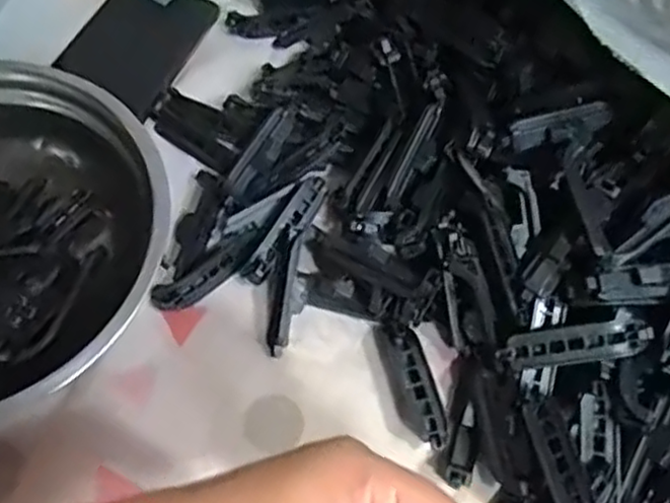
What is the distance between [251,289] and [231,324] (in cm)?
2.4

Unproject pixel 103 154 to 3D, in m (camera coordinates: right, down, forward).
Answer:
(-0.139, -0.058, 0.427)

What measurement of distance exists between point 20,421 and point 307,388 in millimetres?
149

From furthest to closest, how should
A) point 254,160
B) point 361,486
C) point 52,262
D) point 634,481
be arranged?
point 254,160
point 52,262
point 634,481
point 361,486

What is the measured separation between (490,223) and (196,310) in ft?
0.567

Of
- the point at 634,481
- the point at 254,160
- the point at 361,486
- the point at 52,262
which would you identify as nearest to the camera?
the point at 361,486

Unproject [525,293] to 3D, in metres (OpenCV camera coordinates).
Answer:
(0.101, 0.022, 0.377)

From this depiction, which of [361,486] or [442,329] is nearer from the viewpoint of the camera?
[361,486]

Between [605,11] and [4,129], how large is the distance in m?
0.338

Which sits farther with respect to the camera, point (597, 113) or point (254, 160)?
point (254, 160)

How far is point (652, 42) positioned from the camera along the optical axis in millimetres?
348

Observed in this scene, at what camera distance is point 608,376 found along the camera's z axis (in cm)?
35.8

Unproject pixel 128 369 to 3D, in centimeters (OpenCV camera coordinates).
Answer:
(-11.1, 6.3, 37.9)

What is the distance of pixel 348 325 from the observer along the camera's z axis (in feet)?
1.349

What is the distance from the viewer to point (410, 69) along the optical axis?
44.1 cm

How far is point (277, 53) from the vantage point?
1.679 feet

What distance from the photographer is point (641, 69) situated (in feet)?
1.153

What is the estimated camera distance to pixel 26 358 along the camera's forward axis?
1.187 ft

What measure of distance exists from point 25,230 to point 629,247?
31.9 centimetres

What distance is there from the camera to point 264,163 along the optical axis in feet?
1.441

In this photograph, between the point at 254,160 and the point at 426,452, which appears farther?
the point at 254,160

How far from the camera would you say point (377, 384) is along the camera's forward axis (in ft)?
1.292

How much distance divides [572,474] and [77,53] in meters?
0.404
